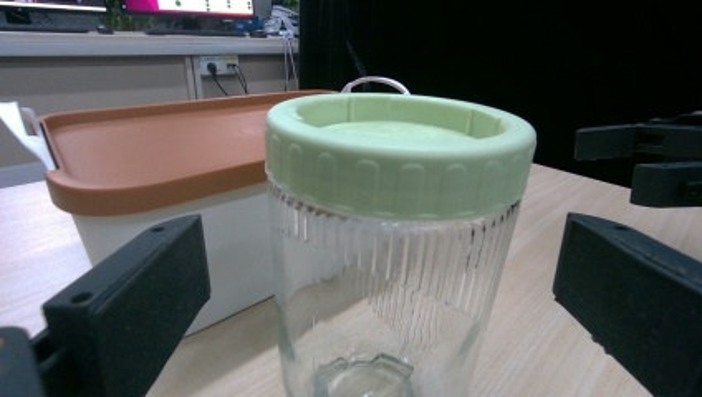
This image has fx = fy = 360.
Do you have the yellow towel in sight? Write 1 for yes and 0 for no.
0
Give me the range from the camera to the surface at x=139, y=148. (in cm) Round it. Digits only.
22
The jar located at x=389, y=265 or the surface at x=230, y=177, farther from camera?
surface at x=230, y=177
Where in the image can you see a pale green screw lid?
x=398, y=141
